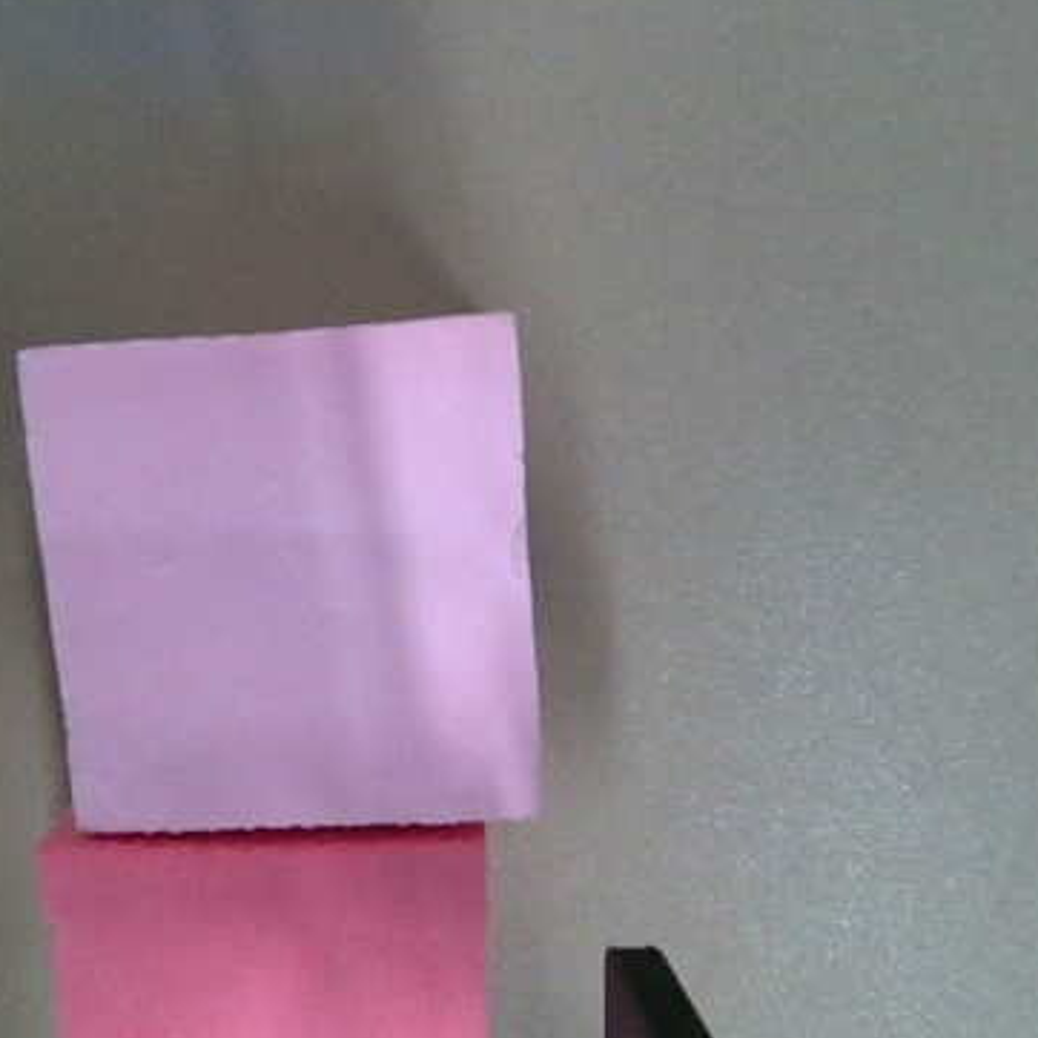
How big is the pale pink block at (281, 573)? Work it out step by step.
Physical span ≈ 6.0 cm
Opposite edges: (267, 337), (296, 823)
Apparent span = √((296 - 267)² + (823 - 337)²) = 487 px
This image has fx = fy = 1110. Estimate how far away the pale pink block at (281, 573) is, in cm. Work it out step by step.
Depth = focal length · physical span / apparent span = 1110 · 6.0 / 487 = 13.7 cm
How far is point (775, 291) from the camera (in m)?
0.178
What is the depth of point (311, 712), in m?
0.137
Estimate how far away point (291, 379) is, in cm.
13.1
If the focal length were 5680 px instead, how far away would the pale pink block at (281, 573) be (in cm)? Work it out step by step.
Depth = focal length · physical span / apparent span = 5680 · 6.0 / 487 = 70.0 cm
